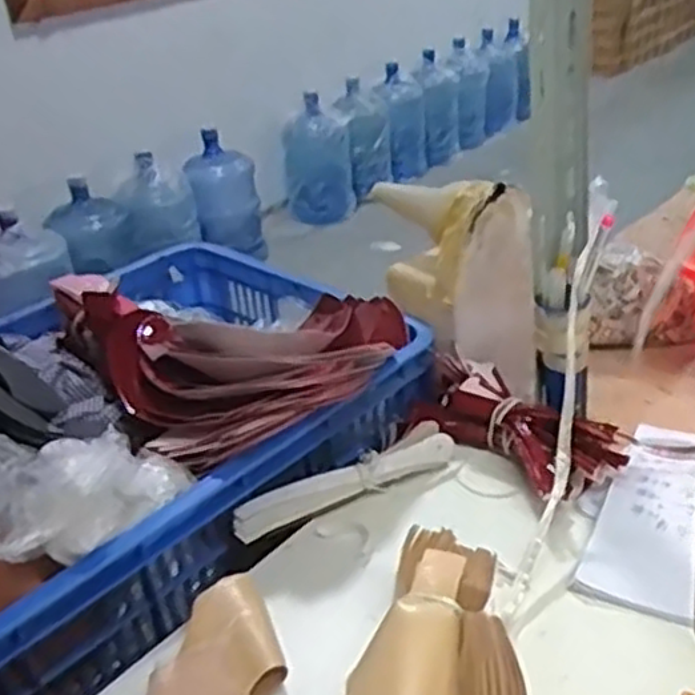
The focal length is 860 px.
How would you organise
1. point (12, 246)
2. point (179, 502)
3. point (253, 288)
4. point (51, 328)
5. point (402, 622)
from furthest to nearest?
point (12, 246) → point (253, 288) → point (51, 328) → point (179, 502) → point (402, 622)

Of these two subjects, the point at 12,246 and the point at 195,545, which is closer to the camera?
the point at 195,545

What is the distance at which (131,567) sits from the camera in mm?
610

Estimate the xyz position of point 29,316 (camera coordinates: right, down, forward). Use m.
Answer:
(-0.330, -0.033, 0.918)

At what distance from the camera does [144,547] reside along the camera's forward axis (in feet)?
2.029

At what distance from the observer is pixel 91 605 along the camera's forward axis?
59.9 centimetres

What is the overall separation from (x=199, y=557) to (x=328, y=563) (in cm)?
10.9

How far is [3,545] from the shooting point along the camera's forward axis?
0.568m

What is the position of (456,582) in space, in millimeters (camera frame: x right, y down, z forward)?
(69, 148, 544)

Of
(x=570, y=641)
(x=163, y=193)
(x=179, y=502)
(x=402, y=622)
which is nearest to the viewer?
(x=402, y=622)

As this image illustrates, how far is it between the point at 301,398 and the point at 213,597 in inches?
6.58

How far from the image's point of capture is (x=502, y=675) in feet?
1.630

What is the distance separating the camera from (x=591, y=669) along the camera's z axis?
553 mm

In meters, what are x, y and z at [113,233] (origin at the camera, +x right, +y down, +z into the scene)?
(-0.618, -0.302, 2.325)

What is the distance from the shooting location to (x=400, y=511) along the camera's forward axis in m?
0.695

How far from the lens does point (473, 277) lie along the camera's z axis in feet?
2.603

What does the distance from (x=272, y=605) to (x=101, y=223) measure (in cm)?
184.1

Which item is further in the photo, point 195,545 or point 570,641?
point 195,545

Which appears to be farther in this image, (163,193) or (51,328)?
(163,193)

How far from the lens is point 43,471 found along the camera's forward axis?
2.049 feet

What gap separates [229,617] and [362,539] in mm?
134

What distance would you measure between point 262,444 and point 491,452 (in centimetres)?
20.5

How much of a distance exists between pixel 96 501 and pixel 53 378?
228 mm
